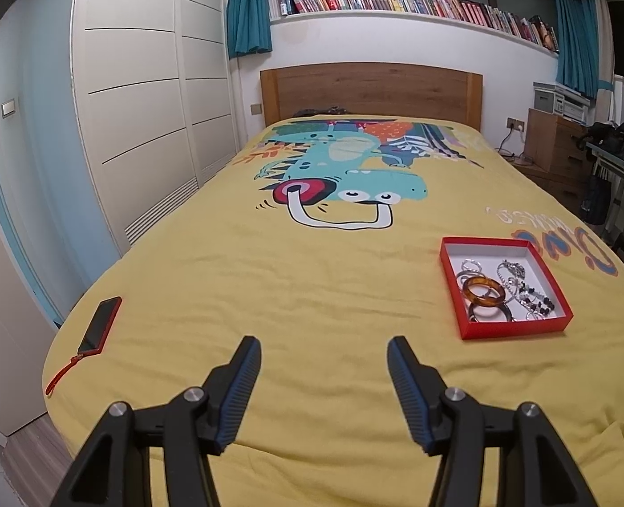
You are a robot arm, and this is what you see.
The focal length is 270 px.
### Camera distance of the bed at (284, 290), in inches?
17.6 inches.

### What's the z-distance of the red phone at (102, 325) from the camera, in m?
0.425 metres.

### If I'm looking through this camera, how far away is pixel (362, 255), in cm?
50.0 centimetres.

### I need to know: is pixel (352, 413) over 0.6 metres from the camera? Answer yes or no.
No.

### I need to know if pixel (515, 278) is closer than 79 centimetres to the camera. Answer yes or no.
Yes.

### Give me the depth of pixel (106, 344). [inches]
15.2 inches.

